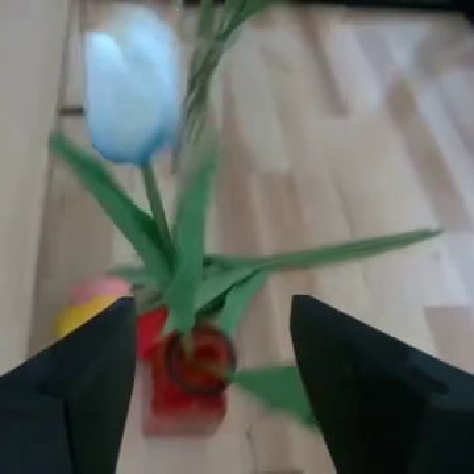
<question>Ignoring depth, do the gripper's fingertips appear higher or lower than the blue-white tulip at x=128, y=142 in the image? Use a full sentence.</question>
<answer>The gripper's fingertips are lower in the image.</answer>
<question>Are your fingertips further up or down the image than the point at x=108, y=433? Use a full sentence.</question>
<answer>In the image, the fingertips appear further up.</answer>
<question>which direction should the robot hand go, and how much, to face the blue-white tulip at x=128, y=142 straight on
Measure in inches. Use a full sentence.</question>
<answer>To aim the arm at the blue-white tulip at x=128, y=142, jog it 1.0 inches to the left and 1.5 inches up.</answer>
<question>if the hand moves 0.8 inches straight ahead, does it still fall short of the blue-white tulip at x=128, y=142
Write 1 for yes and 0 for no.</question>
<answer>1</answer>
